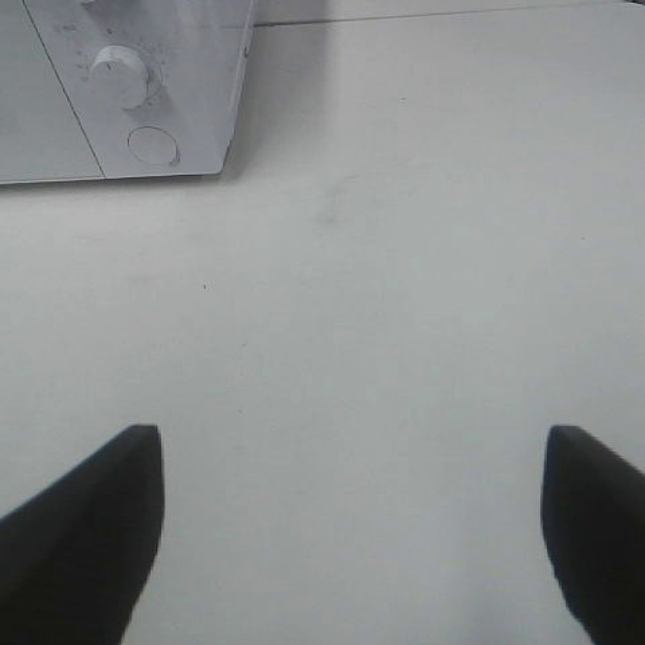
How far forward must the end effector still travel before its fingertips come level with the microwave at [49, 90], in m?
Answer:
0.385 m
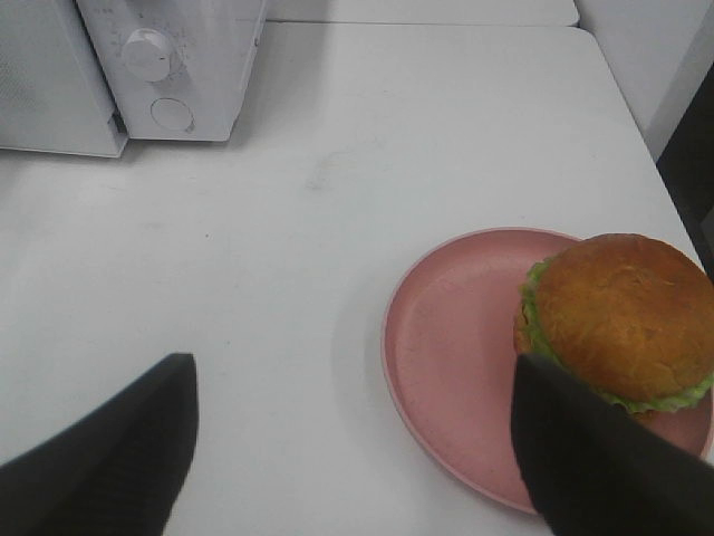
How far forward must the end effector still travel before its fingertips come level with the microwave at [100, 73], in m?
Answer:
0.395 m
